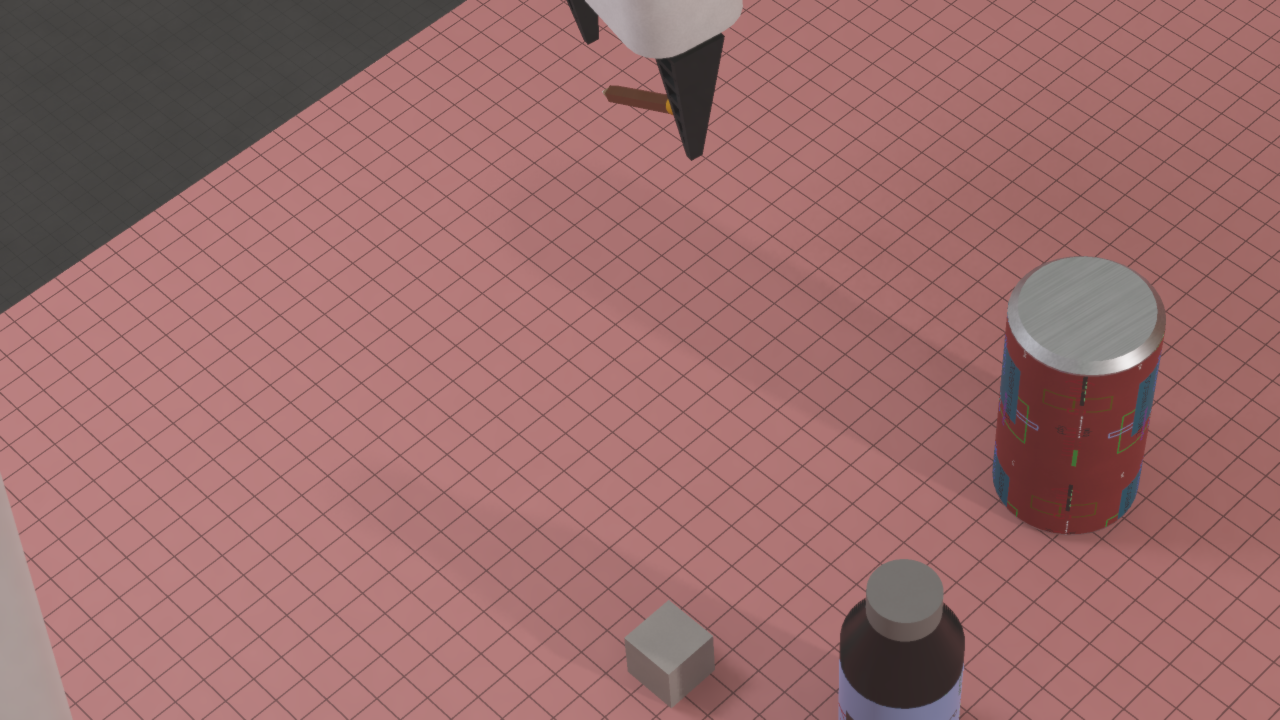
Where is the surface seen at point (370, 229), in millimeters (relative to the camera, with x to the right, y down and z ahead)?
(-137, -66, 1256)

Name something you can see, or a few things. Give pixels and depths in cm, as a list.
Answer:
- pencil (638,98): 107.7 cm
- bottle (901,649): 96.6 cm

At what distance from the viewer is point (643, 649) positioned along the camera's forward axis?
1.055m

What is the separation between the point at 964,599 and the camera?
3.591 ft

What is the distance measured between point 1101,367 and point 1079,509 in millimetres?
96

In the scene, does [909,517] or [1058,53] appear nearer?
[909,517]

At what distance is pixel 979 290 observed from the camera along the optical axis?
3.965 ft

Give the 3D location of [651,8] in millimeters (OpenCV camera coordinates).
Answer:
(4, -135, 951)

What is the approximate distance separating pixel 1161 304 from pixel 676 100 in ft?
0.728

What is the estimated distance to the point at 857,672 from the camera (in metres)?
0.979

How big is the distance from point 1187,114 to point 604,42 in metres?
0.310

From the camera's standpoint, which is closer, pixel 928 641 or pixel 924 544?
pixel 928 641

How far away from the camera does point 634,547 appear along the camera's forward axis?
112.2 cm

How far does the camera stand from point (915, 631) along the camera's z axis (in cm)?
95.8

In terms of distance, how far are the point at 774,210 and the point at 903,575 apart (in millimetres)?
327

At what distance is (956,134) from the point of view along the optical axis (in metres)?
1.277

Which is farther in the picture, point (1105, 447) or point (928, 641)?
point (1105, 447)

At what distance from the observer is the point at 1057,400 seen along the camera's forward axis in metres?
1.038
